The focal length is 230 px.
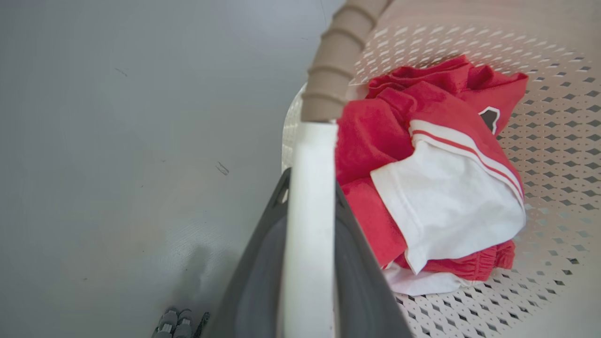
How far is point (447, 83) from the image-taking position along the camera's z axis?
17.0 centimetres

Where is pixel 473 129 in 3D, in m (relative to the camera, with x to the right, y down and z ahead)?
(0.129, -0.024, 0.167)

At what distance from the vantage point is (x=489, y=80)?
0.588ft

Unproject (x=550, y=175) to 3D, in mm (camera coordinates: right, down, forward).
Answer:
(240, 13, 205)

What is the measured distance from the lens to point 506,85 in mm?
182

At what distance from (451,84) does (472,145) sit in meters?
0.05

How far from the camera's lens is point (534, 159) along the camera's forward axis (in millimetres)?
214

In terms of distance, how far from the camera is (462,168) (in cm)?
16.0

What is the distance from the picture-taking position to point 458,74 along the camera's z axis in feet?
0.55

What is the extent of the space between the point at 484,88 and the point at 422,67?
0.05 m

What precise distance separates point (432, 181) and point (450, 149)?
0.03 metres

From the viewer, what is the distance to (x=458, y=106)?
0.535 ft

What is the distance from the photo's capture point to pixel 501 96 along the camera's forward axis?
0.606 ft

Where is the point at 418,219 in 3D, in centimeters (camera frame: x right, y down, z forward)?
(8.3, 4.1, 15.9)

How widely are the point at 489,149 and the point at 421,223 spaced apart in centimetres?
8.2

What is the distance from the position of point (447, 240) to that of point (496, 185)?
56 mm

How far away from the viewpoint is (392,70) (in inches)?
7.29
